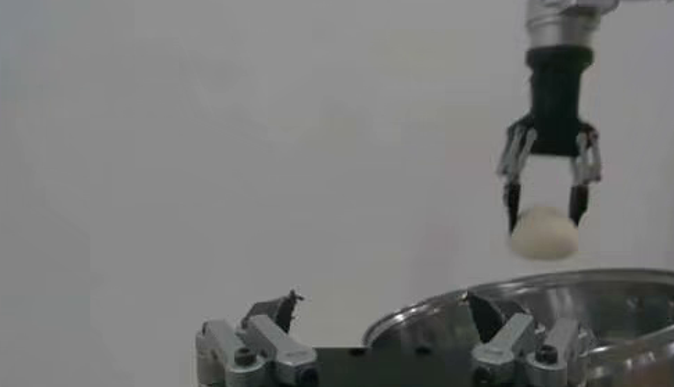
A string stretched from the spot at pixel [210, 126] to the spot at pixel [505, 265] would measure fifty-two centimetres.
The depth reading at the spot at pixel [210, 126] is sixty-eight centimetres.
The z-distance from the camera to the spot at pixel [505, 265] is seventy-four centimetres.
